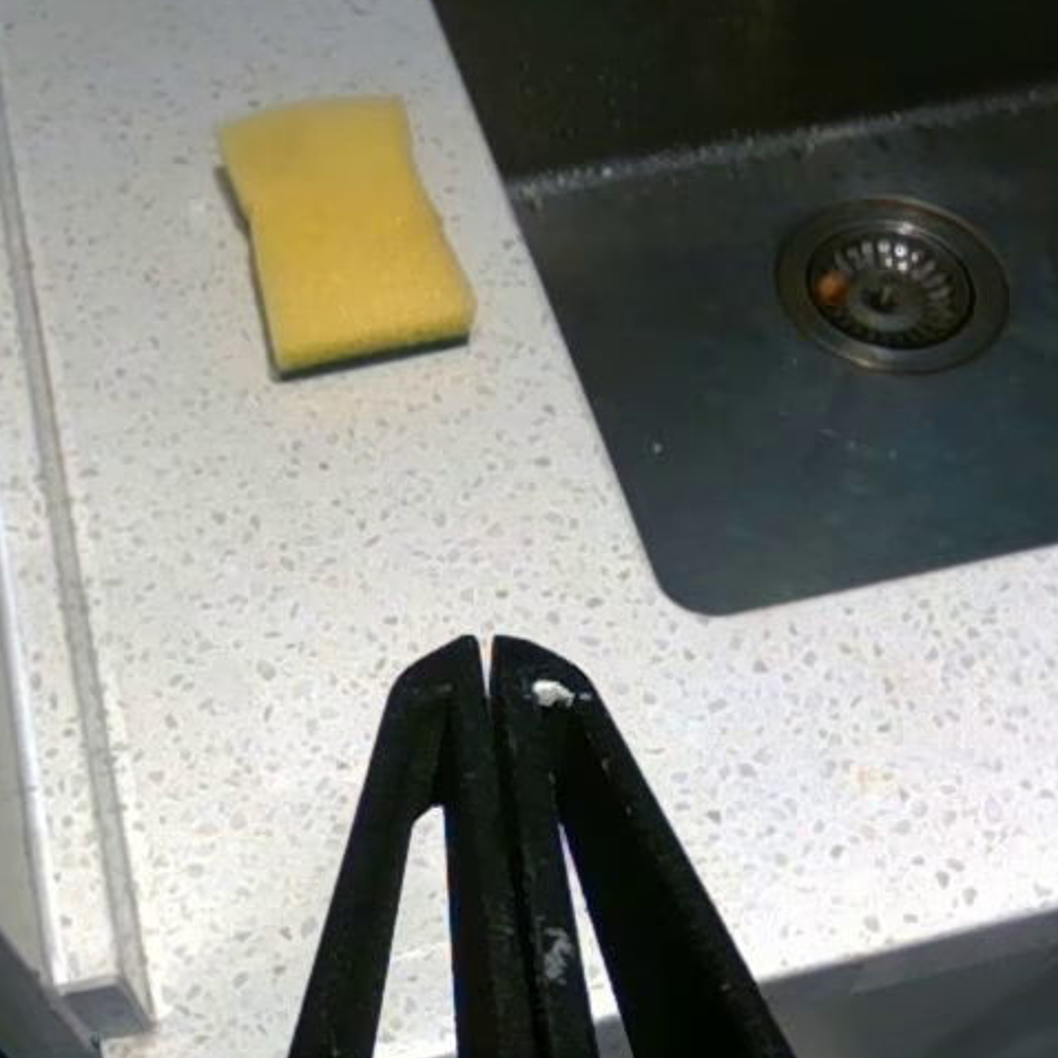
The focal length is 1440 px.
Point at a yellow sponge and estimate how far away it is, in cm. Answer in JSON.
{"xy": [346, 231], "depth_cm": 42.2}
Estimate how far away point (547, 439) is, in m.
0.408
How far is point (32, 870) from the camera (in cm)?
29.8
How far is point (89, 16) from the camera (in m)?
0.504
